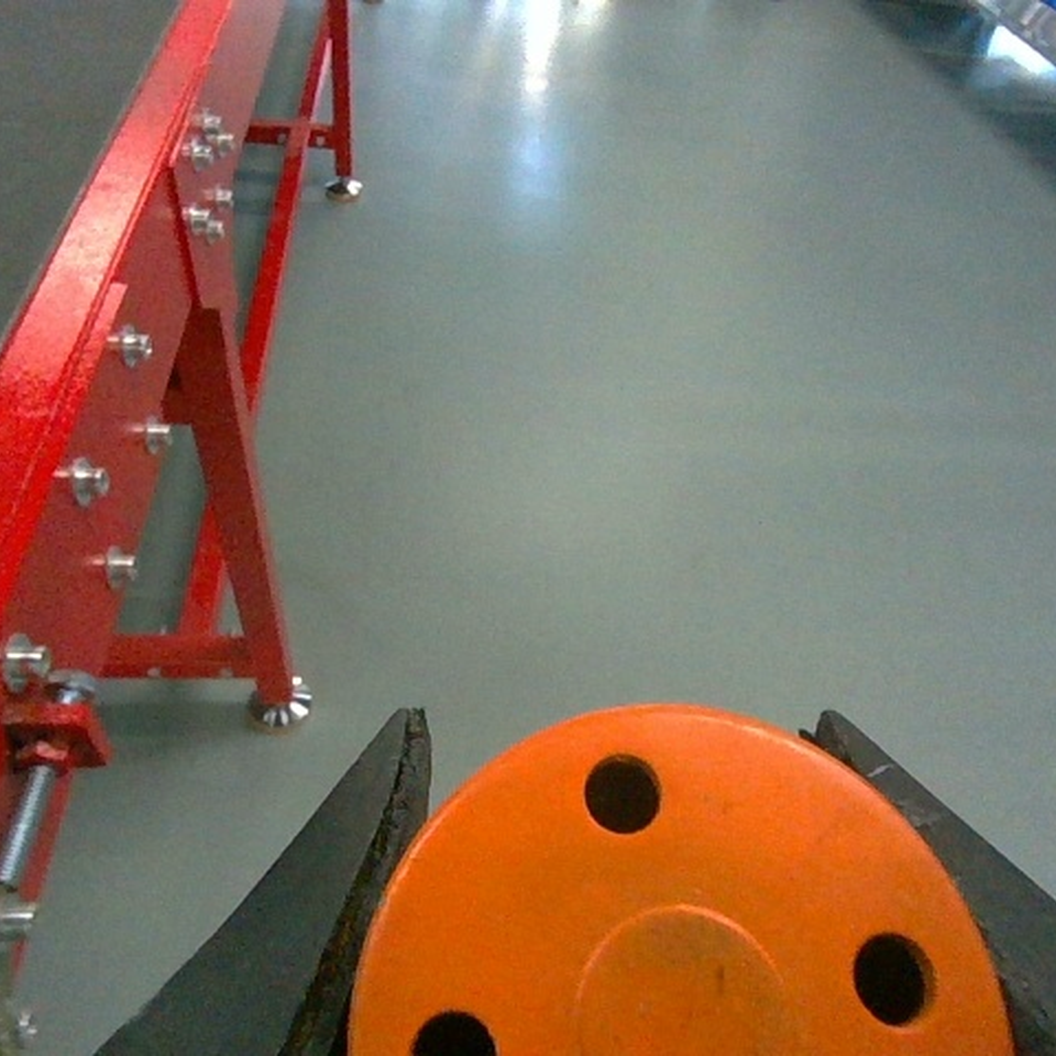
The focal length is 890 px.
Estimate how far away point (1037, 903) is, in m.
0.069
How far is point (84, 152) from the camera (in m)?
0.492
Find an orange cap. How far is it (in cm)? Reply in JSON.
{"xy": [678, 903], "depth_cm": 6.2}
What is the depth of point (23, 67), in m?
0.552
